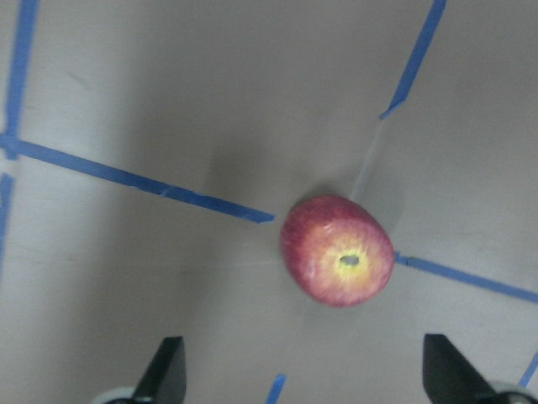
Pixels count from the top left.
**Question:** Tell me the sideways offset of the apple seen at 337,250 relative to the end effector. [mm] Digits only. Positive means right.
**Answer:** 28

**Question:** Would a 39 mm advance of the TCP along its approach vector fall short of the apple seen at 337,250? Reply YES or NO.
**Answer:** YES

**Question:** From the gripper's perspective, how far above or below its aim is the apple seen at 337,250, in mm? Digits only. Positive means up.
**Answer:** 20

